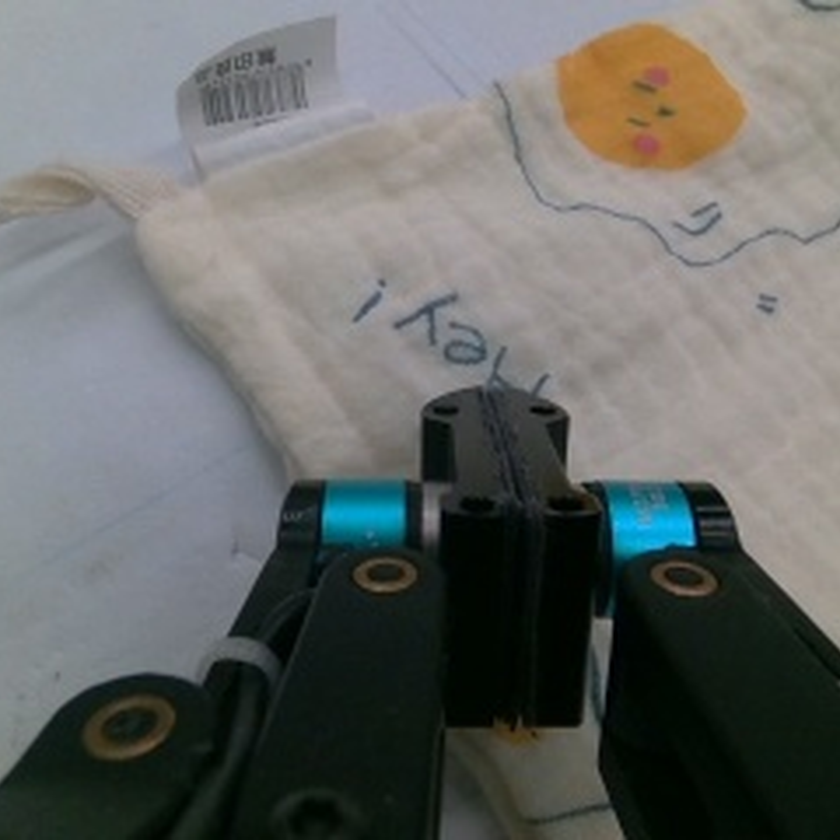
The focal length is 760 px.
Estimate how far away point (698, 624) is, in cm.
6.5
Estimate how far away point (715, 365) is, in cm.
12.5
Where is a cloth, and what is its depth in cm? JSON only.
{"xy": [810, 264], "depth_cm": 13.5}
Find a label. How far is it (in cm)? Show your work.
Pixel: (267, 89)
Edge pixels: (180, 122), (337, 70)
Size in pixels = √((337 - 180)² + (122 - 70)²) = 165 px
Real size ≈ 2.9 cm
Depth = focal length · real size / size in pixels = 760 · 2.9 / 165 = 13.4 cm
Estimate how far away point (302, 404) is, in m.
0.108
